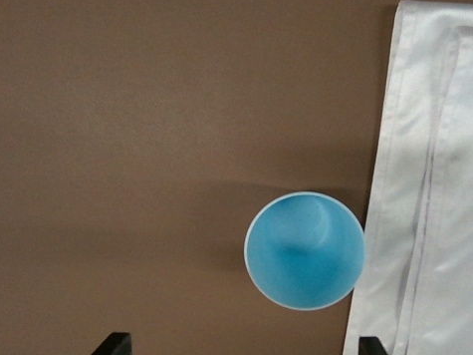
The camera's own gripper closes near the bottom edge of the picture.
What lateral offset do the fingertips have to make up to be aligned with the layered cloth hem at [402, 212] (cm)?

right: 11.9

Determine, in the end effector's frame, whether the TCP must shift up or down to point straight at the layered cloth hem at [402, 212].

up

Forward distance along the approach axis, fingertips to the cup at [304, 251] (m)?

0.162

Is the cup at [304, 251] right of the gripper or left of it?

right

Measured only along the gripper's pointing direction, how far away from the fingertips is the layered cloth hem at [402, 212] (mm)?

157

